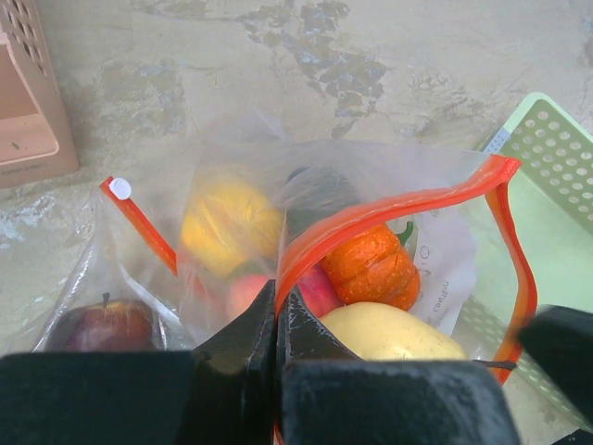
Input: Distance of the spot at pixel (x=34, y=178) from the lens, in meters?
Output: 0.304 m
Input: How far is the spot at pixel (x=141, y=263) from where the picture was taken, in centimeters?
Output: 30.1 cm
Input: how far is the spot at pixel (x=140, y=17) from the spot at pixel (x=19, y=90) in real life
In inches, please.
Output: 5.6 in
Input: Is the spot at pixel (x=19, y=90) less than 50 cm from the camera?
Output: yes
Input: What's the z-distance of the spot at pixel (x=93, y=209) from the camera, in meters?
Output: 0.316 m
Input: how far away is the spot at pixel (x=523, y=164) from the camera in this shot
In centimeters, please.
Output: 41.0 cm
